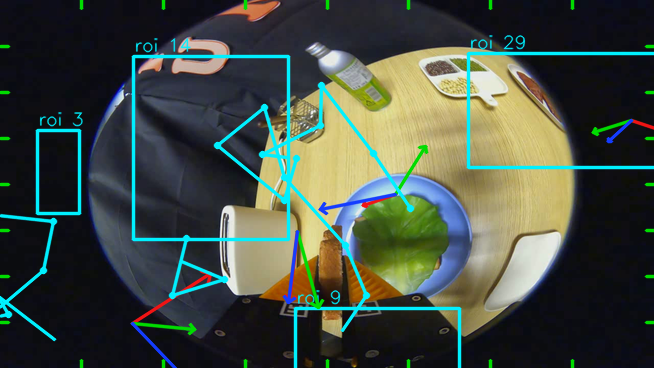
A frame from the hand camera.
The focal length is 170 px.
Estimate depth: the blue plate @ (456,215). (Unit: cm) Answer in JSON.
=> {"result_cm": 15.3}
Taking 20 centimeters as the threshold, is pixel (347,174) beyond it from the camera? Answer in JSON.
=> {"result": true}
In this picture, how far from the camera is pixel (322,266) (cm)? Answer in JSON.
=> {"result_cm": 10.1}
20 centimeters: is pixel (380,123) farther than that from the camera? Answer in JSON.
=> {"result": true}
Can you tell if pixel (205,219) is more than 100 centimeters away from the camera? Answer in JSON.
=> {"result": false}
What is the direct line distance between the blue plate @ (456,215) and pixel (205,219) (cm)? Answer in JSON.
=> {"result_cm": 91.3}
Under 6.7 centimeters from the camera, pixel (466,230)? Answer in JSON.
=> {"result": false}
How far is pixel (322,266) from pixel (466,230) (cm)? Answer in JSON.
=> {"result_cm": 16.2}
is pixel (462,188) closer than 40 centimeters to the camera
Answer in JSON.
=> {"result": true}
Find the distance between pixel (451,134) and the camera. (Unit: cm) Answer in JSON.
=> {"result_cm": 19.0}
